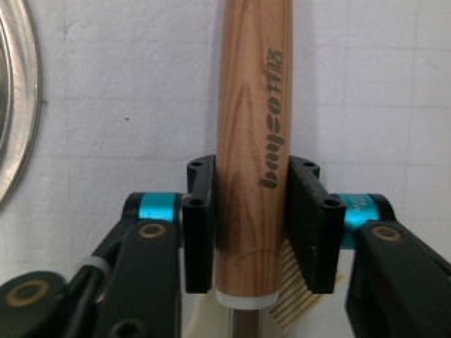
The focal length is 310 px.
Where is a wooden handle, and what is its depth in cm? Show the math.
Location: (251, 157)
Edge pixels: (217, 150), (287, 153)
Span in pixels = √((287 − 217)² + (153 − 150)²) = 70 px
Actual span ≈ 1.8 cm
Depth = focal length × actual span ÷ span in pixels = 310 × 1.8 ÷ 70 = 8.0 cm
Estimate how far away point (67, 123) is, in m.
0.106
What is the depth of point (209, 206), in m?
0.066
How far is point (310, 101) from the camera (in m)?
0.106
